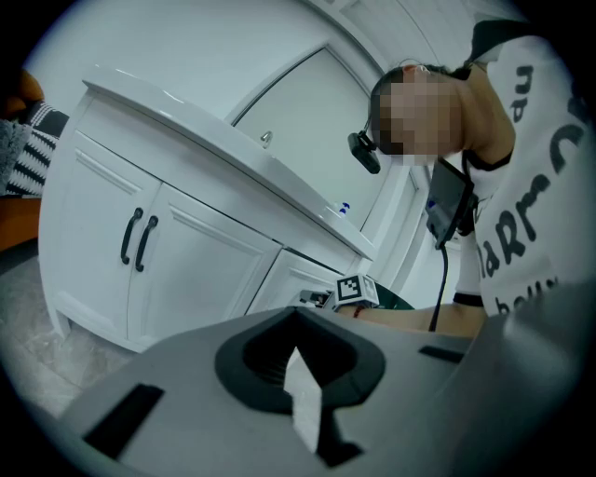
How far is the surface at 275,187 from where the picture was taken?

270 mm

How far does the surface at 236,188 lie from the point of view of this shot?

259 mm

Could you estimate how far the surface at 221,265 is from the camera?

286 mm

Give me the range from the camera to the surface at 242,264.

310 mm

